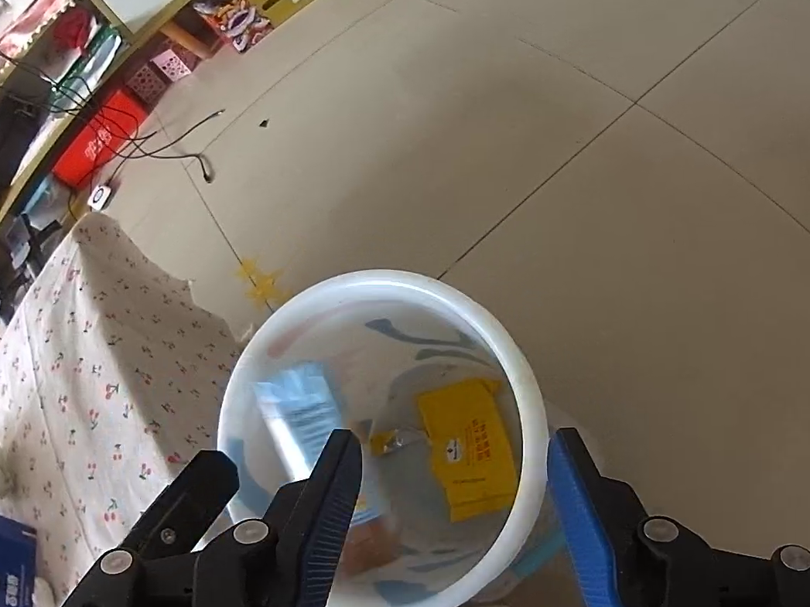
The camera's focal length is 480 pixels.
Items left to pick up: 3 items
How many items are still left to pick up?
There are 3 items left to pick up.
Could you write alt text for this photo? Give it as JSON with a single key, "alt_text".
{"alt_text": "A view from above of a black gripper over a round bin holding a few wrappers, on a tiled floor beside a cloth with a small red print."}
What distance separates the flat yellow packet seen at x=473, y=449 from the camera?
Approx. 14 inches
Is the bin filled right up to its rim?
No, it's mostly empty.
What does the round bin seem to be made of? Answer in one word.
Plastic
